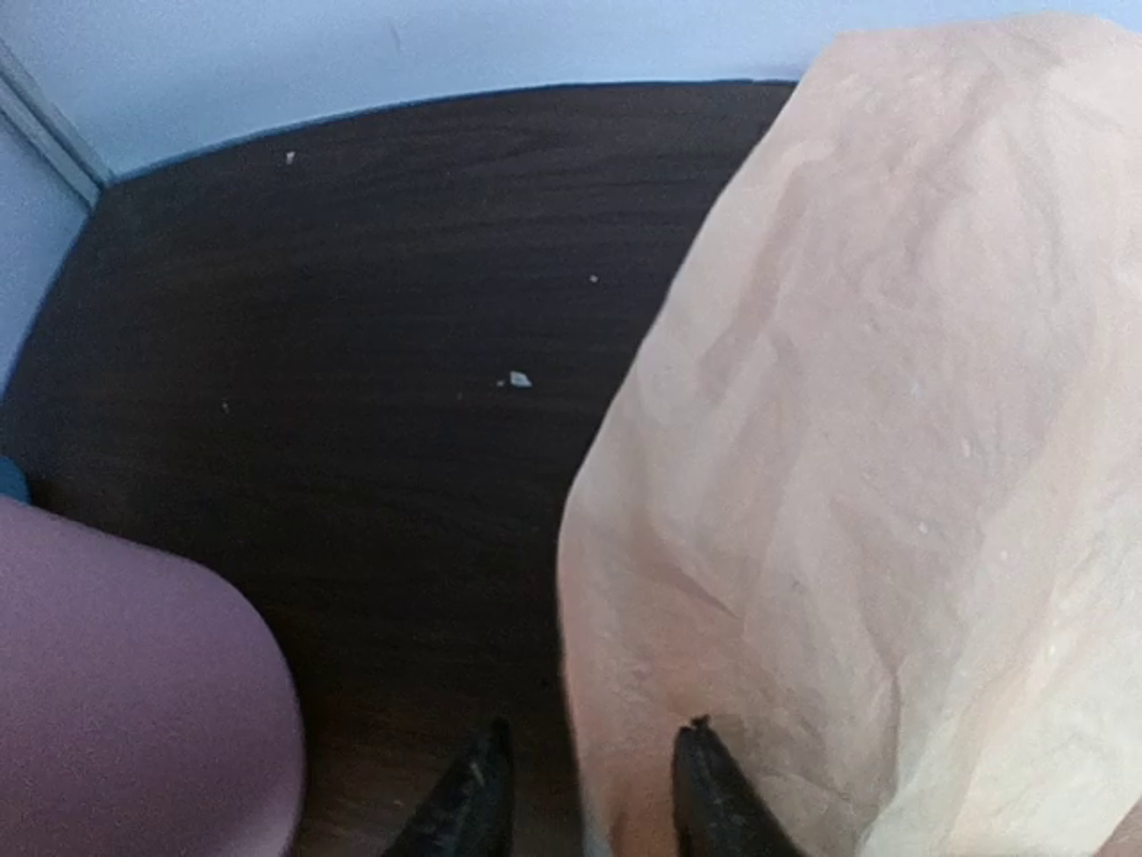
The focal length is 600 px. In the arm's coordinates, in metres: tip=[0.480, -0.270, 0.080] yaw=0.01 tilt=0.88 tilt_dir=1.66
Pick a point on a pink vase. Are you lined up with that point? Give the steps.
Pink vase: at (152, 723)
Spot straight below the gripper: (612, 741)
Error right in the image ≈ -0.100 m
Error up in the image ≈ -0.006 m (as if seen from straight overhead; perspective puts the point's pixel above the landing spot)
Image right, in the arm's axes = (cos(yaw), sin(yaw)) = (cos(0.01), sin(0.01)) = (1.000, 0.010)
Image up, in the arm's axes = (-sin(yaw), cos(yaw)) = (-0.010, 1.000)
Move = error right × image right + error up × image up = -0.100 × (1.000, 0.010) + (-0.006) × (-0.010, 1.000) = (-0.100, -0.007) m
Target = tip + move = (0.480, -0.270) + (-0.100, -0.007) = (0.380, -0.277) m
Length of the move = √((-0.100)² + (-0.007)²) = 0.100 m
Lined up (within 0.02 m)? 0.100 ≥ 0.02, so no
